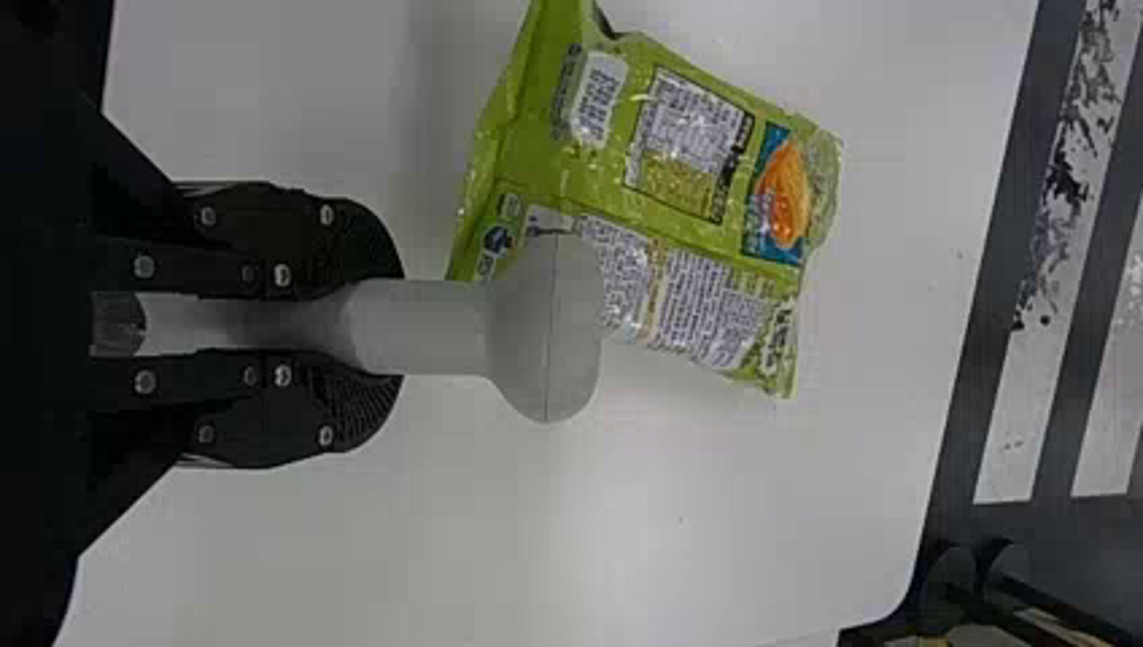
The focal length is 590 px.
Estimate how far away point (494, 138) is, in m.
0.25
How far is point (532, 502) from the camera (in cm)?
32.7
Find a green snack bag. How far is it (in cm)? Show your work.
Location: (637, 155)
Edge pixels: (609, 329), (702, 70)
Size in pixels = √((702 − 609)² + (329 − 70)²) = 275 px
True size ≈ 12.8 cm
Distance from the camera = focal length × true size / size in pixels = 590 × 12.8 / 275 = 27.5 cm
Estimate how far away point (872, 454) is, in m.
0.47
